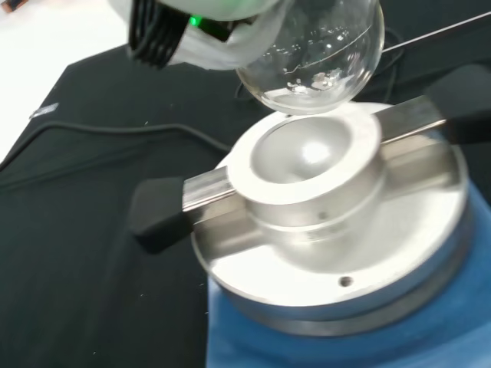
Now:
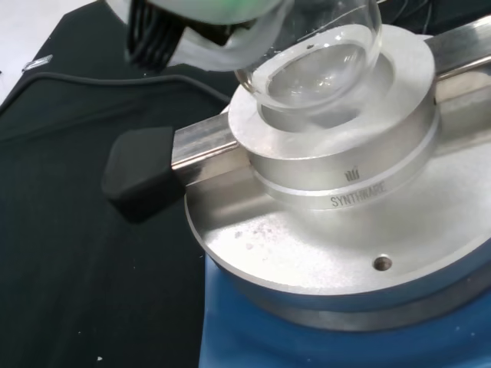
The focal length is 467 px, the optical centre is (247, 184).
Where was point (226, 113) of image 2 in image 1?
[226, 167]
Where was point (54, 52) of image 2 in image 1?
[60, 100]
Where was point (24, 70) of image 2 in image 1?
[31, 118]
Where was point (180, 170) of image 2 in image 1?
[189, 212]
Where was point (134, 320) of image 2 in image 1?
[143, 341]
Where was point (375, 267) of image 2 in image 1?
[341, 284]
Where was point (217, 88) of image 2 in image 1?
[212, 136]
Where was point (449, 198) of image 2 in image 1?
[395, 232]
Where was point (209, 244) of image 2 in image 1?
[212, 269]
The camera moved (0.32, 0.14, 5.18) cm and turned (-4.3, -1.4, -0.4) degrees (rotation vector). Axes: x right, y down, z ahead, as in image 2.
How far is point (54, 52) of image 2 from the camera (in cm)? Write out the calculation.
Match in image 1: (60, 100)
Lens distortion: small
Without the rotation = (60, 100) rotated by (4.3, 1.4, 0.4) degrees = (71, 63)
Parallax in x = 71 - 54 = 17 px
Pixels from centre = 71 - 247 = -176 px
Depth = (focal length · move right - pixels from centre · move ahead) / parallax = (467 · 0.32 - (-176) · 5.18) / 17 = (149.44 - (-911.68)) / 17 = 1061.12 / 17 = 62.4 cm
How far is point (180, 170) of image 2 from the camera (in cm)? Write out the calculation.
Match in image 1: (189, 212)
Lens distortion: small
Without the rotation = (189, 212) rotated by (4.3, 1.4, 0.4) degrees = (201, 177)
Parallax in x = 201 - 180 = 21 px
Pixels from centre = 201 - 247 = -46 px
Depth = (focal length · move right - pixels from centre · move ahead) / parallax = (467 · 0.32 - (-46) · 5.18) / 21 = (149.44 - (-238.28)) / 21 = 387.72 / 21 = 18.5 cm
